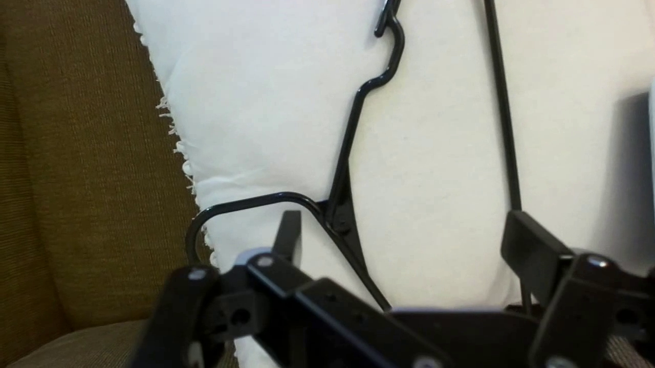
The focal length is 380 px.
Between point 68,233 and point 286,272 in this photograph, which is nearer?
point 286,272

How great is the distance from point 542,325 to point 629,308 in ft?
0.179

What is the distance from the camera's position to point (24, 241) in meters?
0.504

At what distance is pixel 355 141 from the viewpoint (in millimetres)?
255

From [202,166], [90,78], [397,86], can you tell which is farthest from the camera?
[90,78]

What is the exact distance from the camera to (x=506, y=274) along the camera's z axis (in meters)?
0.264

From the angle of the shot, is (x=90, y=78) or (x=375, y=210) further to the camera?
(x=90, y=78)

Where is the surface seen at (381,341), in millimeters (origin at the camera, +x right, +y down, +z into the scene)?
(10, 31, 75)

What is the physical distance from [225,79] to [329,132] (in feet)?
0.283

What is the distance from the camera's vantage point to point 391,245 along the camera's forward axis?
0.854ft

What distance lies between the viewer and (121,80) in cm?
45.4

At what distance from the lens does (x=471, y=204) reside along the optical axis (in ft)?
0.843

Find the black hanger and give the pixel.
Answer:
[350, 132]

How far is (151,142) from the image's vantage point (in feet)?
1.515

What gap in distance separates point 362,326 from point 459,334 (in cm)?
2.5

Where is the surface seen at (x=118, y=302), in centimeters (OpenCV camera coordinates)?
(-28.8, 16.0, 51.4)

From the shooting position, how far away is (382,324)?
0.082m

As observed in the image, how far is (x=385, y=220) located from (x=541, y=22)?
16.8cm
